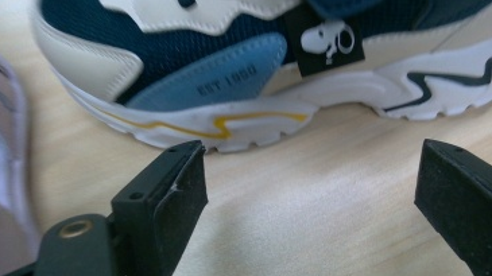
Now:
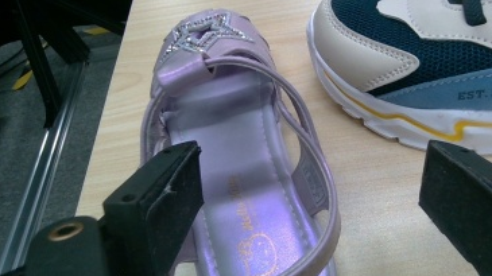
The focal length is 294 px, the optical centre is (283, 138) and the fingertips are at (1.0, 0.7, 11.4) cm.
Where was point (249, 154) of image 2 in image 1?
out of view
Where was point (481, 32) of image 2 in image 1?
[195, 15]
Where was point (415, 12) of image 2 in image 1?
[134, 0]
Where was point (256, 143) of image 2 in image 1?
out of view
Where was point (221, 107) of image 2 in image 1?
out of view
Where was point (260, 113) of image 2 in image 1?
out of view
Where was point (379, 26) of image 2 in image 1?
[98, 23]
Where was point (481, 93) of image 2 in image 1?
[218, 84]
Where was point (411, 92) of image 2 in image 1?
[150, 95]
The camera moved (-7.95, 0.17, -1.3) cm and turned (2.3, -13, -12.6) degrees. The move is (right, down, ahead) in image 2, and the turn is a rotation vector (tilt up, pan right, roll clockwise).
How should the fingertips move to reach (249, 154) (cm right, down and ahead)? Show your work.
In image 1: out of view, so can't triangulate
Depth ≈ 14.2 cm
Right of the camera = (x - centre x) * depth / focal length = (249 - 283) * 14.2 / 294 = -1.6 cm
Down from the camera = (y - centre y) * depth / focal length = (154 - 138) * 14.2 / 294 = 0.8 cm
From the fingertips = (right, down, depth) - fingertips = (-1.6, 0.8, 14.2) - (1.0, 0.7, 11.4) = (-2.6, 0.1, 2.8) cm
Between the fingers? no
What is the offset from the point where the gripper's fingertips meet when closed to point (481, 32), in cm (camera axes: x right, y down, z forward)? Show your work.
In image 1: (195, 15)
Lens distortion: small
Corrected for the turn = (195, 15) rotated by (-2.3, 13, 12.6) degrees = (290, 24)
Shift in x = 290 - 481 = -191 px
Pixels from centre = 290 - 283 = 7 px
Depth = (focal length * move right - pixels from centre * move ahead) / shift = (294 * (-7.95) - 7 * (-1.3)) / (-191) = (-2337.3 - (-9.1)) / (-191) = -2328.2 / (-191) = 12.2 cm
Right of the camera = (x - centre x) * depth / focal length = (481 - 283) * 12.2 / 294 = 8.2 cm
Down from the camera = (y - centre y) * depth / focal length = (32 - 138) * 12.2 / 294 = -4.4 cm
From the fingertips = (right, down, depth) - fingertips = (8.2, -4.4, 12.2) - (1.0, 0.7, 11.4) = (7.2, -5.1, 0.8) cm
Between the fingers? no
